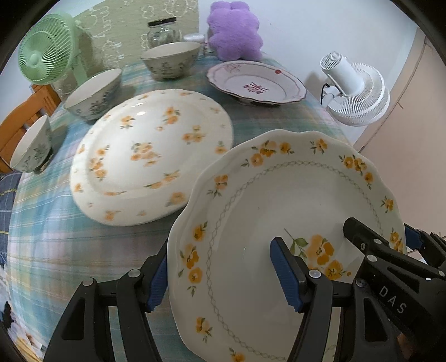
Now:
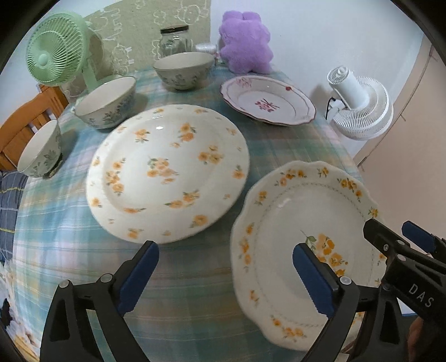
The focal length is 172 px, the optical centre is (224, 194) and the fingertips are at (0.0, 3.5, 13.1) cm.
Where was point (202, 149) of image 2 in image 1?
[185, 130]
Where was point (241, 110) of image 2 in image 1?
[226, 90]
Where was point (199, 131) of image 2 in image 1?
[183, 113]
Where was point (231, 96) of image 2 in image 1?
[217, 80]
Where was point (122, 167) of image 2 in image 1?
[106, 154]
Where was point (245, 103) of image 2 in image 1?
[233, 86]
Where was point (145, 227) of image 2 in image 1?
[122, 209]
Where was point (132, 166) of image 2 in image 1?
[116, 151]
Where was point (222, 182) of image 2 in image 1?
[203, 159]
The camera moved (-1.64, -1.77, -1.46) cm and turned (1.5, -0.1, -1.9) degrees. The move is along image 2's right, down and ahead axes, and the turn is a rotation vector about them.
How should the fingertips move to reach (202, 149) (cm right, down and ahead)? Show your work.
Match in image 1: (185, 130)
Lens distortion: too large to triangulate
Depth ≈ 21.9 cm
Right of the camera ≈ -3.0 cm
Down from the camera ≈ -6.0 cm
From the fingertips = (right, down, depth) - fingertips = (-3.0, -6.0, 21.9) - (0.0, 3.5, 13.1) = (-3.0, -9.5, 8.8) cm
Between the fingers? no
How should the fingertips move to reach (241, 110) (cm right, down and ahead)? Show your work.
Match in image 1: (226, 90)
Lens distortion: too large to triangulate
Depth ≈ 23.1 cm
Right of the camera ≈ 2.4 cm
Down from the camera ≈ -12.5 cm
From the fingertips = (right, down, depth) - fingertips = (2.4, -12.5, 23.1) - (0.0, 3.5, 13.1) = (2.4, -16.0, 10.0) cm
Between the fingers? no
